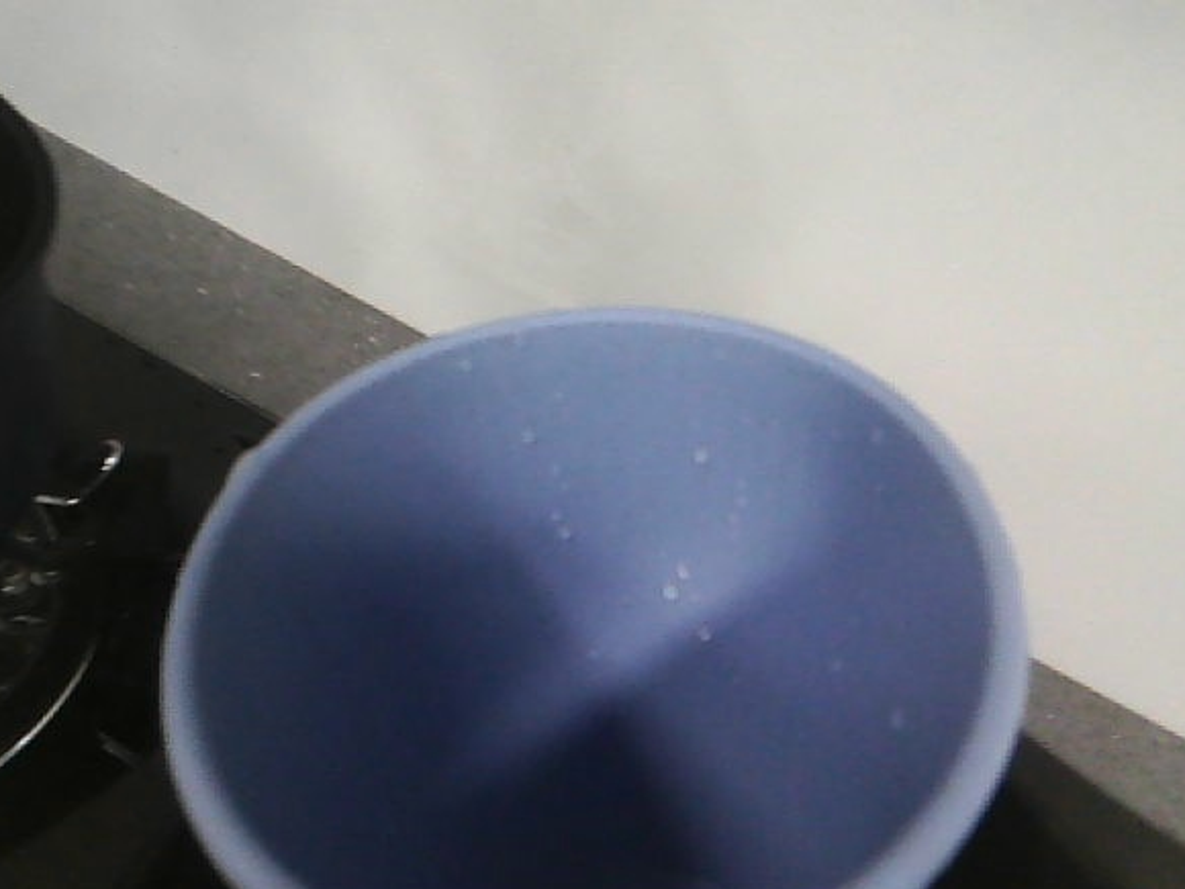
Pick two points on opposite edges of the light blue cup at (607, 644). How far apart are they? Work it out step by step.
Actual size ≈ 6.8 cm
Endpoints: (164, 644), (1026, 644)
Size in the image = 1026 − 164 = 862 px
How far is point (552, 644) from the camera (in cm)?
13.5
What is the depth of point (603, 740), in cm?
14.2
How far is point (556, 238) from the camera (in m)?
0.447
